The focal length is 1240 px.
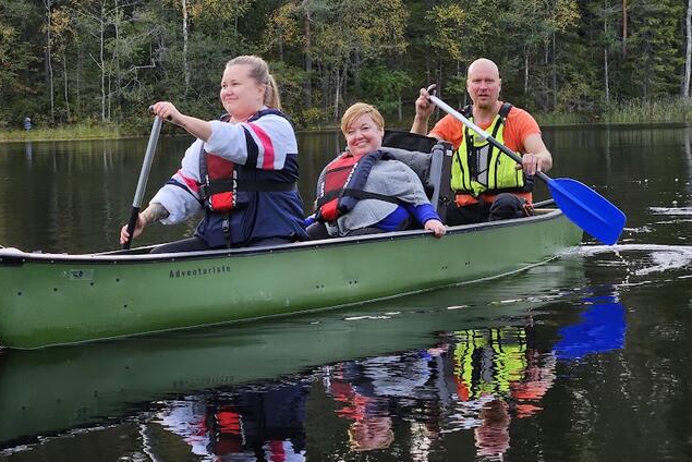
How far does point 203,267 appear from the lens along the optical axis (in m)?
7.20

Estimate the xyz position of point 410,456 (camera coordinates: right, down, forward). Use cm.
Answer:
(24, 84, 464)

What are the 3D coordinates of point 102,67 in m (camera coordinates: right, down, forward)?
(-7.69, -5.19, 39.50)

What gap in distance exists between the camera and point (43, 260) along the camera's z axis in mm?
6542

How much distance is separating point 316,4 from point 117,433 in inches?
1456

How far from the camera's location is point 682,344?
21.6 ft

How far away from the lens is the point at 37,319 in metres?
6.75

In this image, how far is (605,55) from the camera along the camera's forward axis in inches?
1859

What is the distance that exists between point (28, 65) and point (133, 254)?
3811 cm

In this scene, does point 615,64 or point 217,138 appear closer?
point 217,138

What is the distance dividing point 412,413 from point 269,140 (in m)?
2.25

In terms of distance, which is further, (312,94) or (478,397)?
(312,94)

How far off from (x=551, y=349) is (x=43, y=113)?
3686cm

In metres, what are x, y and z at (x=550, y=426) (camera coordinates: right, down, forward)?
(0.82, 0.79, 5.00)

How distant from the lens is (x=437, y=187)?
8904 millimetres

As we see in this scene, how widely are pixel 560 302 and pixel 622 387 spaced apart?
8.54 feet

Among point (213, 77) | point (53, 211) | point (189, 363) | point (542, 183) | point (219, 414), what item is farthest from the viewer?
point (213, 77)

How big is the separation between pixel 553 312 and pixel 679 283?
4.44ft

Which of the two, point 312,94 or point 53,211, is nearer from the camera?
point 53,211

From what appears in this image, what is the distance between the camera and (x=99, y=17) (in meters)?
40.8

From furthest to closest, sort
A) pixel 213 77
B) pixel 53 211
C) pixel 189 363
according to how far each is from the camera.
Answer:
pixel 213 77, pixel 53 211, pixel 189 363

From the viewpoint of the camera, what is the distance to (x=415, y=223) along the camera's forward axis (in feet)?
28.3

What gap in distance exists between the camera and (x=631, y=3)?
156ft
